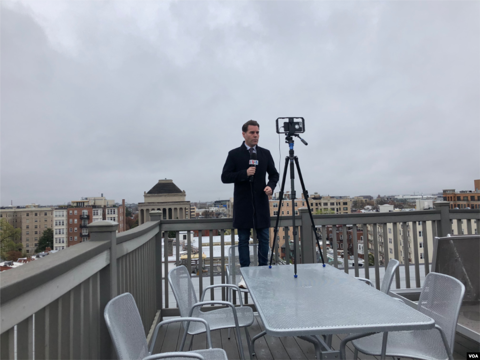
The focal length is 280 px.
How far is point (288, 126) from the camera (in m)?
2.424
